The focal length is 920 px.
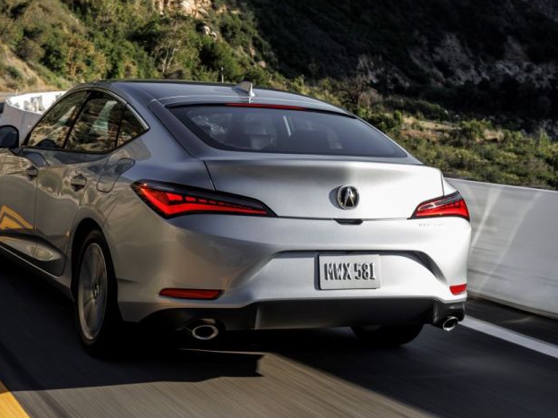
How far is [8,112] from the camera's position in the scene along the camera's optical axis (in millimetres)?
21452

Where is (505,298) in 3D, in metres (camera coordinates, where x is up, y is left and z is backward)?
(-0.69, -1.75, -7.19)

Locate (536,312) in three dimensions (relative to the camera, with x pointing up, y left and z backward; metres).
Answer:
(-0.77, -1.90, -6.92)

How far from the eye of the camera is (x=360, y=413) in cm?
423

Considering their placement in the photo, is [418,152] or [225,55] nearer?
[418,152]

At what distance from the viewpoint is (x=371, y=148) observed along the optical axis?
4.98 metres

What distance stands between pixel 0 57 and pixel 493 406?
5280cm

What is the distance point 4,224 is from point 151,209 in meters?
2.58

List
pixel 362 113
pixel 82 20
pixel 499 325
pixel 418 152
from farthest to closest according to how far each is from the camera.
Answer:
pixel 82 20 > pixel 362 113 > pixel 418 152 > pixel 499 325

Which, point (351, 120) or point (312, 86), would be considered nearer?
point (351, 120)

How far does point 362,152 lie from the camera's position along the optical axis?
4880 mm

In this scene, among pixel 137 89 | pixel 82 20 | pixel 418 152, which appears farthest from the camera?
pixel 82 20

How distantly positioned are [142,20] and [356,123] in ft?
229

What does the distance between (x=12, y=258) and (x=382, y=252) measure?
304 centimetres

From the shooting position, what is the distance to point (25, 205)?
5995mm

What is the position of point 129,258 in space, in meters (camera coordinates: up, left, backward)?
(-0.24, 0.72, -4.40)

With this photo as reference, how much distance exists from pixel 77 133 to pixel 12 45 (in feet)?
177

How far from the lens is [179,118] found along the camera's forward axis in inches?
187

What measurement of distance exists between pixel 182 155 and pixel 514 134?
42.0m

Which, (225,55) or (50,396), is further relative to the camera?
(225,55)

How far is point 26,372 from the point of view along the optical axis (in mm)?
4505

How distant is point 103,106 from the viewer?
5.45 meters

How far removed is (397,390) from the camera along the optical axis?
466 cm
